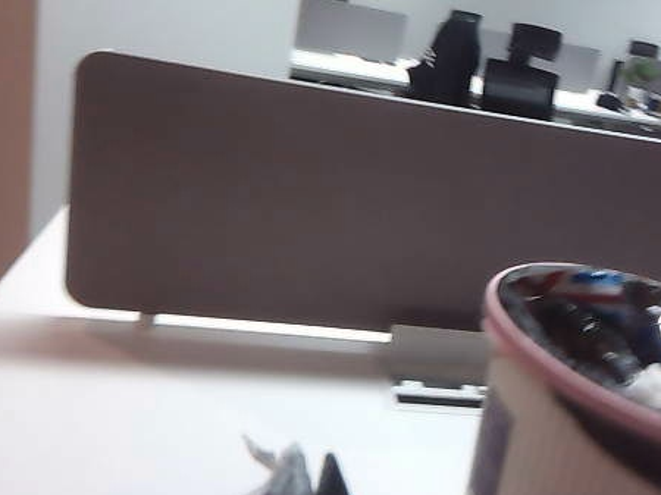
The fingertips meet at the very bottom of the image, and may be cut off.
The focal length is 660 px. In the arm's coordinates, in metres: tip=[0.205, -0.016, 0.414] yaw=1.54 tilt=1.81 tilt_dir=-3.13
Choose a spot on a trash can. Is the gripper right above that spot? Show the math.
Trash can: at (588, 488)
Where the gripper would land: below the image
Error right in the image ~ 0.184 m
Error up in the image ~ 0.299 m
Image right, in the arm's axes = (cos(yaw), sin(yaw)) = (cos(1.54), sin(1.54)) = (0.031, 1.000)
Image up, in the arm's axes = (-sin(yaw), cos(yaw)) = (-1.000, 0.031)
Move = error right * image right + error up * image up = 0.184 * (0.031, 1.000) + 0.299 * (-1.000, 0.031) = (-0.293, 0.193) m
Target = tip + move = (0.205, -0.016) + (-0.293, 0.193) = (-0.088, 0.177) m
Distance to move = sqrt((-0.293)**2 + 0.193**2) = 0.351 m
Lined up (within 0.02 m)? 0.351 >= 0.02, so no
